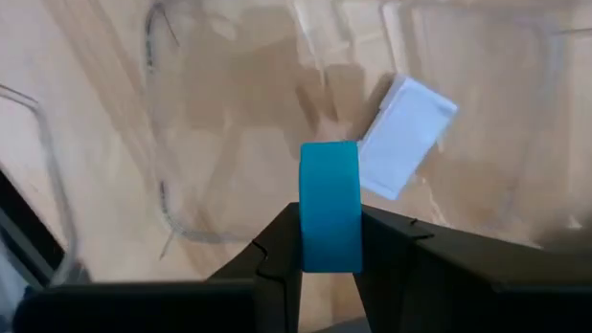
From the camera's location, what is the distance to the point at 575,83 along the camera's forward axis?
185 millimetres

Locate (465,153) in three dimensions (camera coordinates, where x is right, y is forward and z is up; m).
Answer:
(0.106, 0.195, 0.008)

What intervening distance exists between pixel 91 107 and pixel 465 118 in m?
0.211

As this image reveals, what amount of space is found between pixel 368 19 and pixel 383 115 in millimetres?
50

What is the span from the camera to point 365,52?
0.545 feet

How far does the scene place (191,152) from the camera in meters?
0.179

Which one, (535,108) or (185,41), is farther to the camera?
(535,108)

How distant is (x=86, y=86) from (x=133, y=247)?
0.331 feet

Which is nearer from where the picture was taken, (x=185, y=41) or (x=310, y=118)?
(x=185, y=41)

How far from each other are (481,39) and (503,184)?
0.097 meters

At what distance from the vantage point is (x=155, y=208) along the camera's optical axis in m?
0.190

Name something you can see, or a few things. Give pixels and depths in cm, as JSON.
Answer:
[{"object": "teal block", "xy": [330, 198], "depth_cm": 8.5}, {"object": "white block", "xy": [406, 136], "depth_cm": 16.7}]

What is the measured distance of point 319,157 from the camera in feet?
0.291

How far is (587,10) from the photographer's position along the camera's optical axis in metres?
0.169

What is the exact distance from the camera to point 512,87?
0.182 m

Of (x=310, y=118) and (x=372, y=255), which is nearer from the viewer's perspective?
(x=372, y=255)

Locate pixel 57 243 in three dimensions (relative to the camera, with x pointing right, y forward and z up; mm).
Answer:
(-148, 194, -48)

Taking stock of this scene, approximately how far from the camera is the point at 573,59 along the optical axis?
179 millimetres
